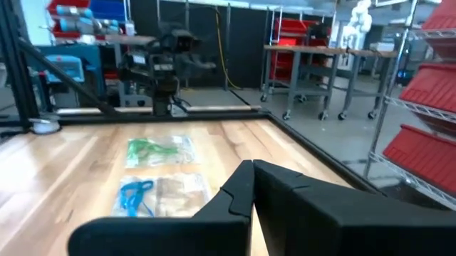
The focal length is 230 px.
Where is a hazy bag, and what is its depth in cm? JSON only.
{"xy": [152, 151], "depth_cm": 53.7}
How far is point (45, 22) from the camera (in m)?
2.547
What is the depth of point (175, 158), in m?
0.512
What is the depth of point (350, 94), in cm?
335.3
